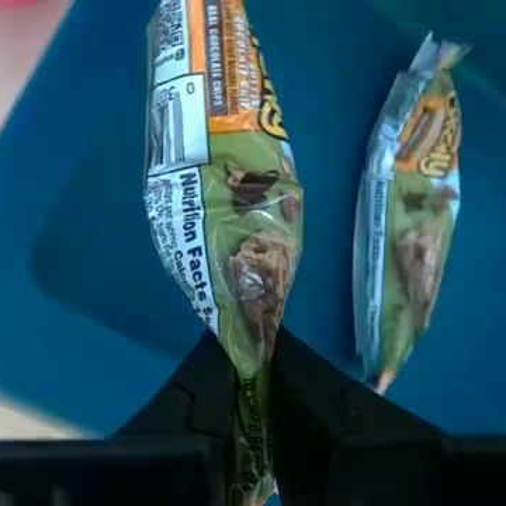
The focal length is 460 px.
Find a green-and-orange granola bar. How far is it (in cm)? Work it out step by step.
Pixel: (224, 183)
Opposite edges: (159, 253), (300, 253)
Apparent size = 300 - 159 = 141 px
Real size ~ 2.8 cm
Depth = focal length * real size / apparent size = 460 * 2.8 / 141 = 9.1 cm
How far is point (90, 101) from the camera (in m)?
0.166
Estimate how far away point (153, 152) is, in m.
0.094
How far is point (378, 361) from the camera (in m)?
0.168
